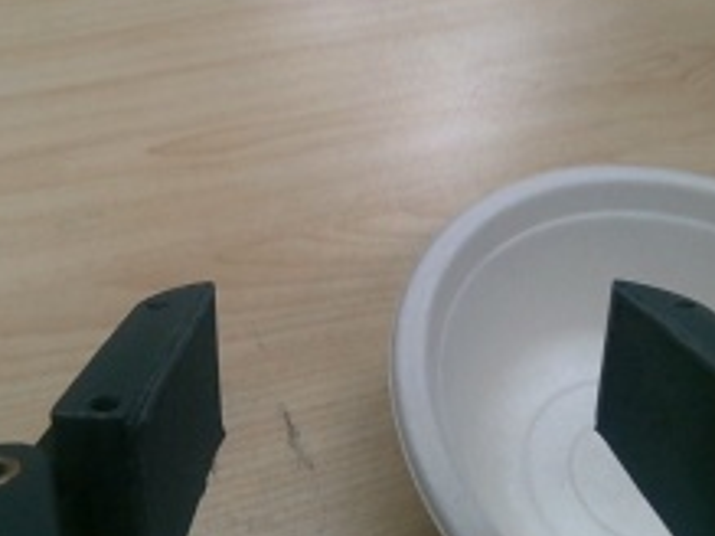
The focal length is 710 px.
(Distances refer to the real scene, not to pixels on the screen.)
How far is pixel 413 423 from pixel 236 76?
190mm

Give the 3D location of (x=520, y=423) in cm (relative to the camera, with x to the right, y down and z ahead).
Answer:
(4.2, 4.0, 18.2)

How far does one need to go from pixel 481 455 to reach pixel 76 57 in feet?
0.72

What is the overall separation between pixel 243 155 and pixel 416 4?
0.14m

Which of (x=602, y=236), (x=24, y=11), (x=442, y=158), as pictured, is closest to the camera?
(x=602, y=236)

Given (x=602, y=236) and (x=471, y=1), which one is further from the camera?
(x=471, y=1)

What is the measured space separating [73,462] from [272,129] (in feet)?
0.67

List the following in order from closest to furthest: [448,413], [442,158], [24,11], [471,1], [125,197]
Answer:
[448,413], [125,197], [442,158], [24,11], [471,1]

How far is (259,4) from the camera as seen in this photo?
1.048 feet

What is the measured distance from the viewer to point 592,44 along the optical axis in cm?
32.3

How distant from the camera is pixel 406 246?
22.8 centimetres

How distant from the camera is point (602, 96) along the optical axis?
296 mm

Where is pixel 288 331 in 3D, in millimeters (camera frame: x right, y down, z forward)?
(-20, 18, 201)

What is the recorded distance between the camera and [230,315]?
0.20 metres

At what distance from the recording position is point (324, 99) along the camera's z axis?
0.28 metres

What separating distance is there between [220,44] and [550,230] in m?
0.17

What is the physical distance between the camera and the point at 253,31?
30.4 cm

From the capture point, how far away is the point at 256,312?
20.4cm

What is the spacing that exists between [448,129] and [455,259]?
4.68 inches

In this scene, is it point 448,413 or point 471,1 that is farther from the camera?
point 471,1

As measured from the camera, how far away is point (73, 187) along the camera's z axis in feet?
0.76

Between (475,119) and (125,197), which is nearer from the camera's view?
(125,197)

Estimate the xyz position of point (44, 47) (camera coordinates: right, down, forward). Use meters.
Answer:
(-0.126, -0.088, 0.282)
